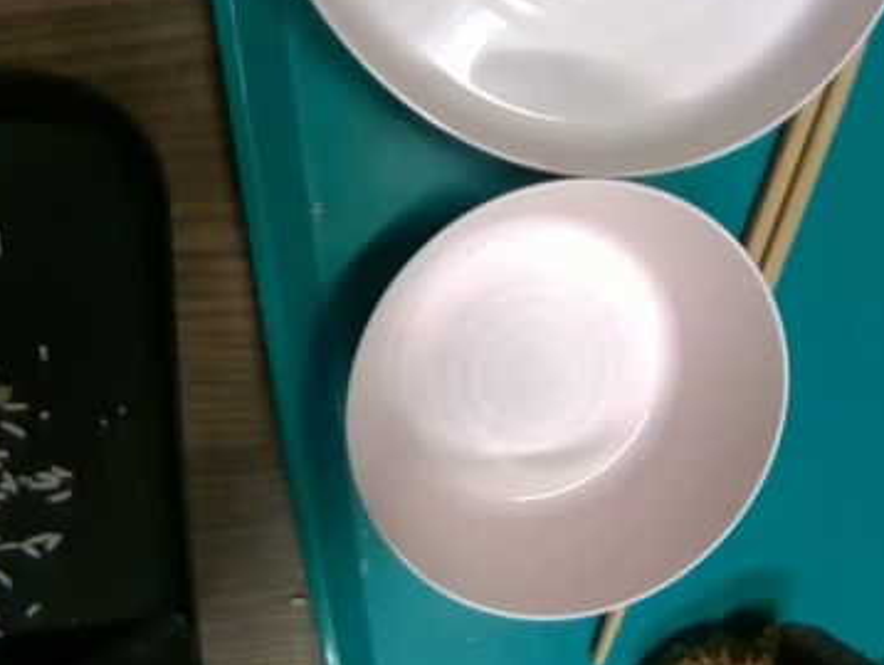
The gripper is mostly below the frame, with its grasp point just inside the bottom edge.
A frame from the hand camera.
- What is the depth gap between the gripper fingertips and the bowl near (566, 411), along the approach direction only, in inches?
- 5.9 inches
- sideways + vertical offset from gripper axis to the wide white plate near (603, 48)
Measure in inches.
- 1.3 inches to the right, then 2.2 inches up
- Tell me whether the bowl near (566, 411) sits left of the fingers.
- nope
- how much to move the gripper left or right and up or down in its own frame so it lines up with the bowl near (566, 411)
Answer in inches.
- 1.0 inches to the right, then 1.9 inches down
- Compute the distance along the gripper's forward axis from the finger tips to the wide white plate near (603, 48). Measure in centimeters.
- 17.3 centimeters
